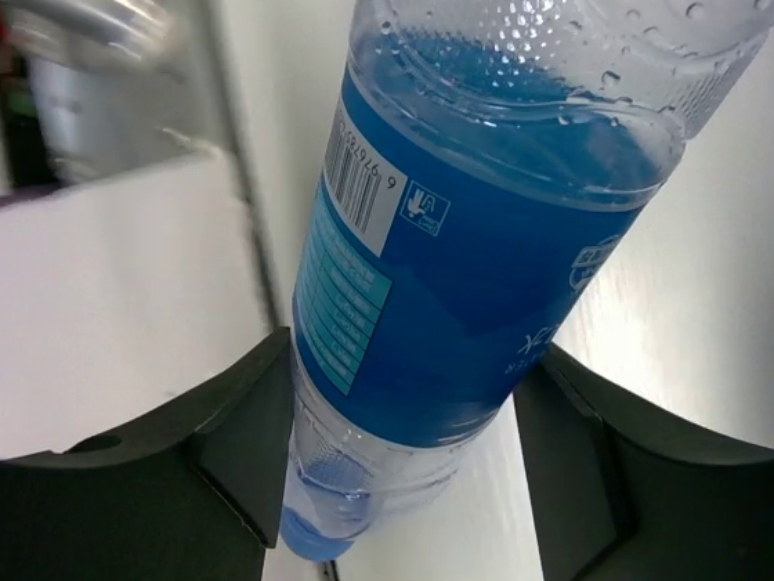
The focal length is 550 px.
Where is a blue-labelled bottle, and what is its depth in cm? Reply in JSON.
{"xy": [536, 68], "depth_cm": 8.1}
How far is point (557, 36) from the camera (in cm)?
8.2
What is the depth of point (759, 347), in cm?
21.4
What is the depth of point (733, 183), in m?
0.211
